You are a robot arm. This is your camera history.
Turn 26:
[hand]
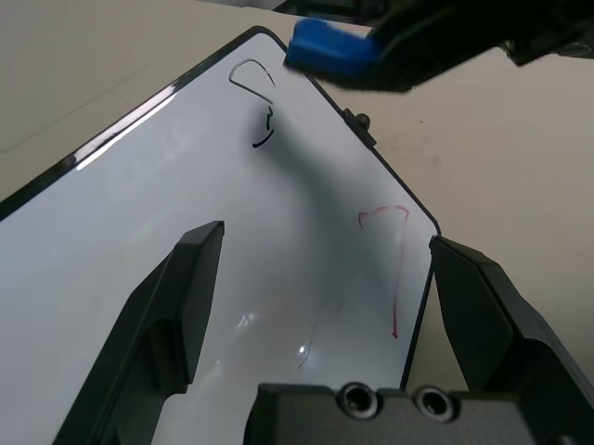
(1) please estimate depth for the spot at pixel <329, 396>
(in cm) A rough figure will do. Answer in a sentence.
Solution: That's 6 cm.
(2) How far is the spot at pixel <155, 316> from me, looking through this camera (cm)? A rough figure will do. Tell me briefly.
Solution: Maybe 8 cm.
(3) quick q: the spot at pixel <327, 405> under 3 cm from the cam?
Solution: no
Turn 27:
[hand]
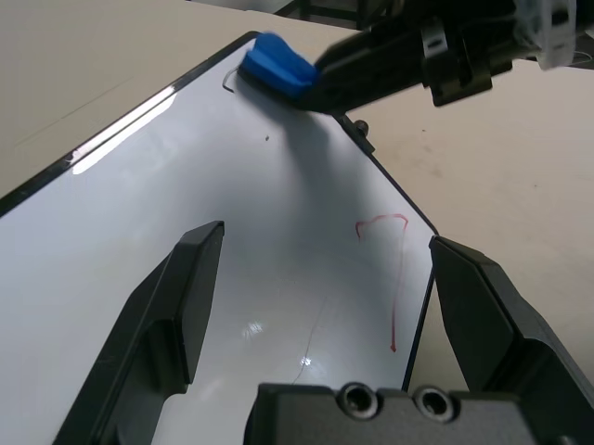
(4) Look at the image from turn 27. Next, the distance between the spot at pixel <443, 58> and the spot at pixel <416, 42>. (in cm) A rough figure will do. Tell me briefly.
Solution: Looks like 2 cm.
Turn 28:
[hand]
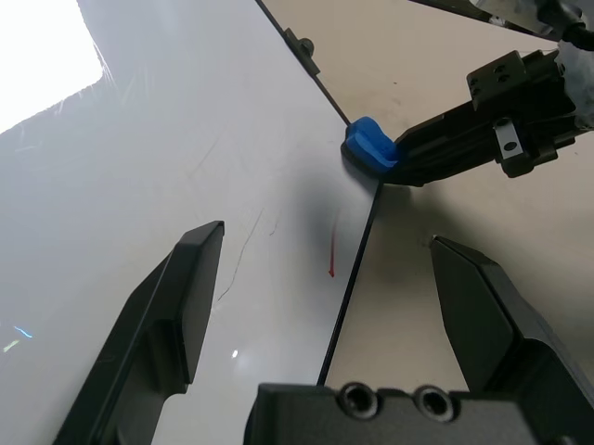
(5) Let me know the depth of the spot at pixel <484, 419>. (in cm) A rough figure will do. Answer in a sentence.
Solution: That's 6 cm.
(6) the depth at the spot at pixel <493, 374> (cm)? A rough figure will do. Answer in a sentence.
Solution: The camera is 8 cm from the spot at pixel <493, 374>.
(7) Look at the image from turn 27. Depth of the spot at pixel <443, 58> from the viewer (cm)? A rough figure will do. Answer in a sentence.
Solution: It's about 15 cm away.
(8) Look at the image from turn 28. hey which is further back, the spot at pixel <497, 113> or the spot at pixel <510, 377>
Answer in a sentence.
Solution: I'd go with the spot at pixel <497, 113>.
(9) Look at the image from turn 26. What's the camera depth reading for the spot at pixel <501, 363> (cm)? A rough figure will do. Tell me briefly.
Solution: Roughly 8 cm.
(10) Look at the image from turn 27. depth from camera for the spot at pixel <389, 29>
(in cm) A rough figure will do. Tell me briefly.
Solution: 17 cm.
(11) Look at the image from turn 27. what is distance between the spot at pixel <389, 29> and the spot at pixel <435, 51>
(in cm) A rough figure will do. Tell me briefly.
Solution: 3 cm or so.
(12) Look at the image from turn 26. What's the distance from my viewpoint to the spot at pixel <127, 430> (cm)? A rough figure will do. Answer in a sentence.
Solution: That's 7 cm.
